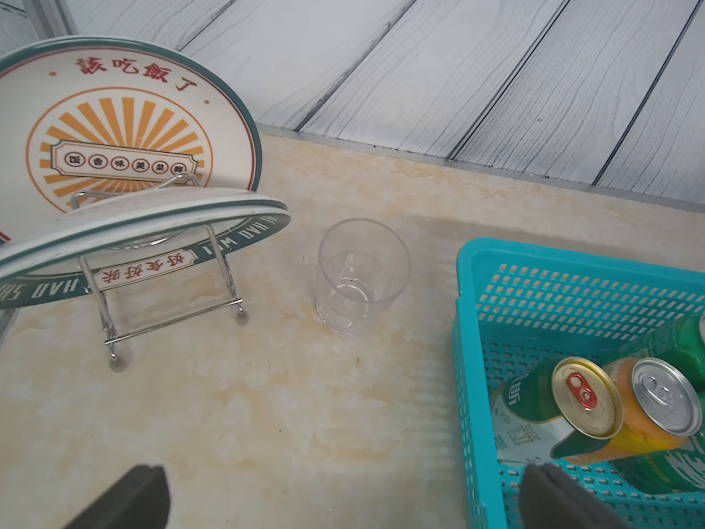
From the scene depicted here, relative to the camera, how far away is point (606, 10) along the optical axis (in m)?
0.418

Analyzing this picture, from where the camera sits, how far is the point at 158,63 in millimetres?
229

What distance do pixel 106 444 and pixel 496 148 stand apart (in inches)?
21.93

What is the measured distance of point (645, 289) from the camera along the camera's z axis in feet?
1.267

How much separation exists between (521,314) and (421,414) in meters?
0.142

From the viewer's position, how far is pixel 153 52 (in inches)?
8.60

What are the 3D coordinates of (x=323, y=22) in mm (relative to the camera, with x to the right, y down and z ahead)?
(-33, -256, 425)

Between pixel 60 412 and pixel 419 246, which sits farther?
pixel 419 246

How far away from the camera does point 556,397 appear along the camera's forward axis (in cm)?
28.0

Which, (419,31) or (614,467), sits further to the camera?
(419,31)

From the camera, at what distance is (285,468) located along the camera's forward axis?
320mm

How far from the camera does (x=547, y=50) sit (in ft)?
1.473

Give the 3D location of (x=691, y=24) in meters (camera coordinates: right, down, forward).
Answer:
(0.365, -0.245, 0.430)

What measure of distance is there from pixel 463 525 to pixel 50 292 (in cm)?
36.9

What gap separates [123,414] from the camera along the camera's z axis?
0.311m

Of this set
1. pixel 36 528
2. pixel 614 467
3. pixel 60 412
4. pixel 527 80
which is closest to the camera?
pixel 36 528

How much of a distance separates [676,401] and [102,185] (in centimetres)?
45.1
